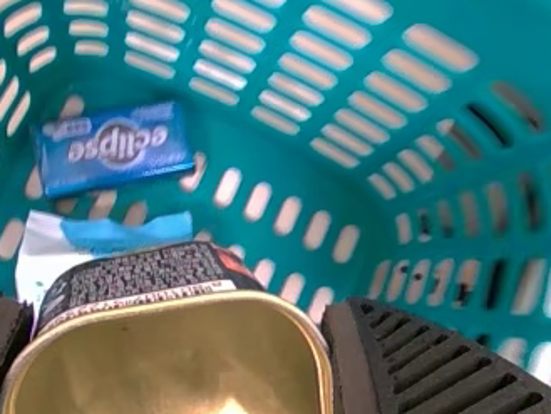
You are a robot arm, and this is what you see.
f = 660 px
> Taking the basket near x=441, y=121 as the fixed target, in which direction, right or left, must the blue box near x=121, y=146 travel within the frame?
Right.
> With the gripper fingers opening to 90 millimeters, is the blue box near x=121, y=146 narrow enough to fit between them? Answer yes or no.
Yes.
